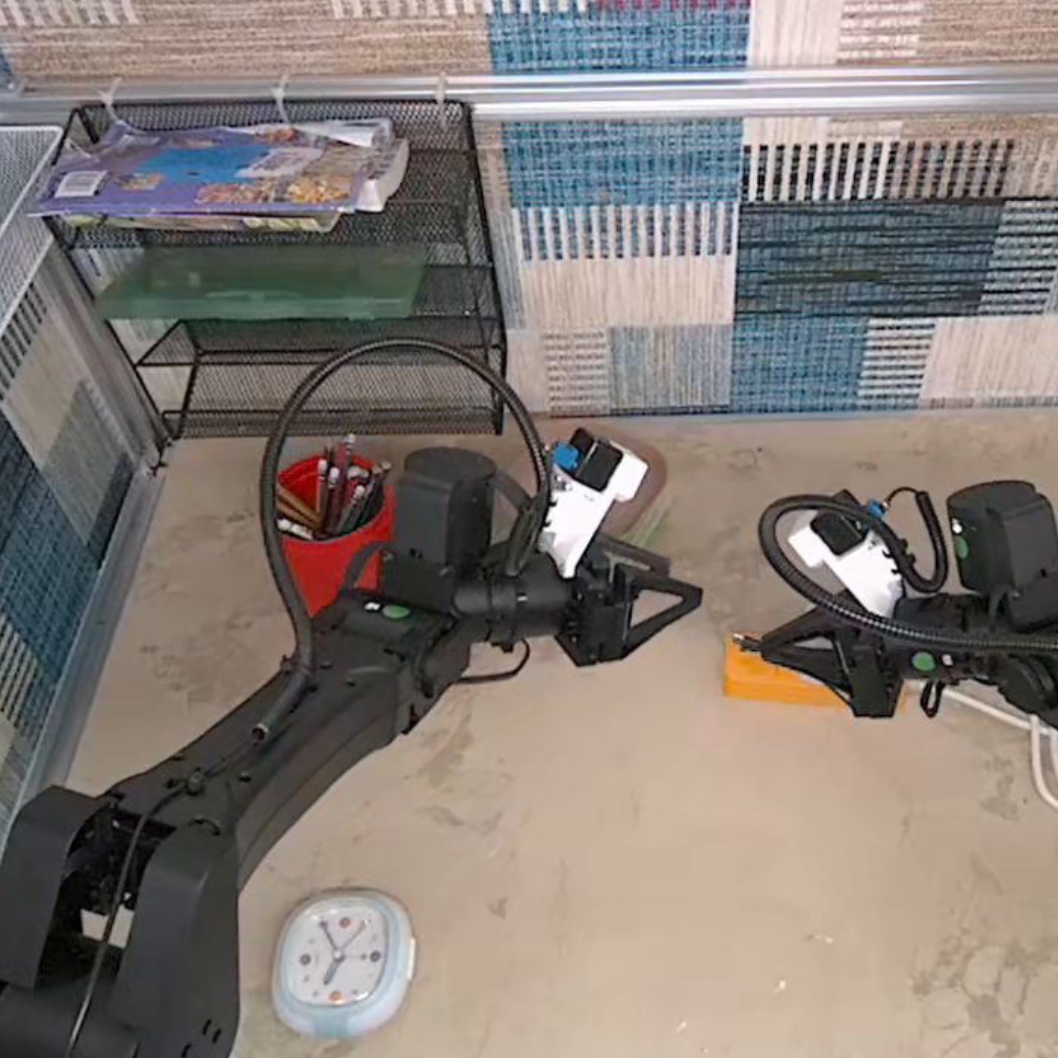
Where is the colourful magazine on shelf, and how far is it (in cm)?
(303, 176), 83.0 cm
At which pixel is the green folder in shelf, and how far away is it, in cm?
(165, 281), 100.8 cm
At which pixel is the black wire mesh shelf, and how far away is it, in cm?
(389, 315), 95.1 cm
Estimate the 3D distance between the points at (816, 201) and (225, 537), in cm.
66.3
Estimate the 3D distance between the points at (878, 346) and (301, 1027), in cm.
83.6
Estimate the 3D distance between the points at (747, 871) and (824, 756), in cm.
12.1
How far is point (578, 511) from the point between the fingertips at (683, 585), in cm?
11.7
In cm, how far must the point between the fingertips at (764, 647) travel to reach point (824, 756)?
17.9
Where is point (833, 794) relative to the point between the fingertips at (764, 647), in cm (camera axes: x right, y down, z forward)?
6.9, 13.4, 10.9
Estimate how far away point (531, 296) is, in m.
1.148
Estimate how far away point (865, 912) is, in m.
0.895
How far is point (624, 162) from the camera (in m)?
1.040
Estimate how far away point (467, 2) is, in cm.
90.9
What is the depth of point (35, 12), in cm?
90.7
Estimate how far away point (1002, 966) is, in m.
0.869
